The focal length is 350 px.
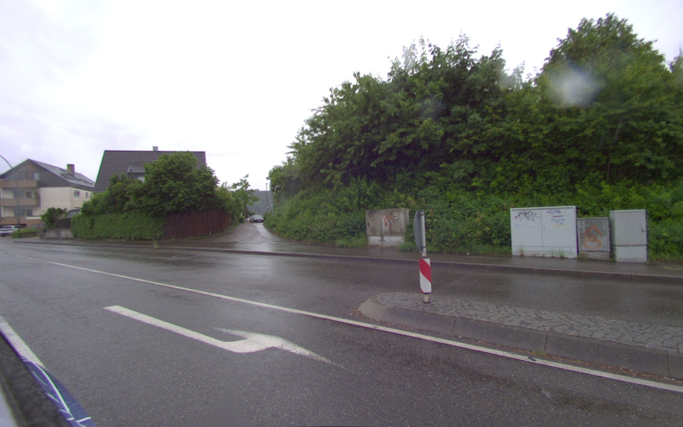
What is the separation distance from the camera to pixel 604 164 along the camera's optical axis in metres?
13.9

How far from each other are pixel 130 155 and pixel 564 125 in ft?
133

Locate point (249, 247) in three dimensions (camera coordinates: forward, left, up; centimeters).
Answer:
(1669, 408, -162)

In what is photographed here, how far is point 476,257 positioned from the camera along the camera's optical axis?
11781 mm

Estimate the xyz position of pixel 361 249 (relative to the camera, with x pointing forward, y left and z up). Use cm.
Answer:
(1495, -108, -152)

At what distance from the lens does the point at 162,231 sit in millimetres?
22465

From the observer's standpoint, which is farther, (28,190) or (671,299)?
(28,190)

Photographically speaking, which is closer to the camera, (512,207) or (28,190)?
(512,207)

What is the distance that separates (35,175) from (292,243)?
58.0 metres

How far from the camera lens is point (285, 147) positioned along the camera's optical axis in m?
25.4

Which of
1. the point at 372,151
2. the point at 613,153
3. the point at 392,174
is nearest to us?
the point at 613,153

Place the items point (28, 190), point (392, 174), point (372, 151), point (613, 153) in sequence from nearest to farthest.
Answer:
point (613, 153) → point (372, 151) → point (392, 174) → point (28, 190)

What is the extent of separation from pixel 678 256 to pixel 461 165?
7.32 metres

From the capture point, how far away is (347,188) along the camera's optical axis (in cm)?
2021

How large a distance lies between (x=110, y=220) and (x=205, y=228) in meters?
7.58

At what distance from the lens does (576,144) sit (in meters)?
13.4

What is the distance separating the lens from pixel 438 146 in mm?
15696

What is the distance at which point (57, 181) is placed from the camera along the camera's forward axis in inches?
2186

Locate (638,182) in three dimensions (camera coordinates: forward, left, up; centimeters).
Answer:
(1390, -1183, 115)

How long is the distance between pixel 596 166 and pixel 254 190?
39.4 metres

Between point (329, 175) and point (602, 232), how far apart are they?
41.8 ft

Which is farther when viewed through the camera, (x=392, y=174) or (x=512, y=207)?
(x=392, y=174)

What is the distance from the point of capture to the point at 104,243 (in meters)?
23.4
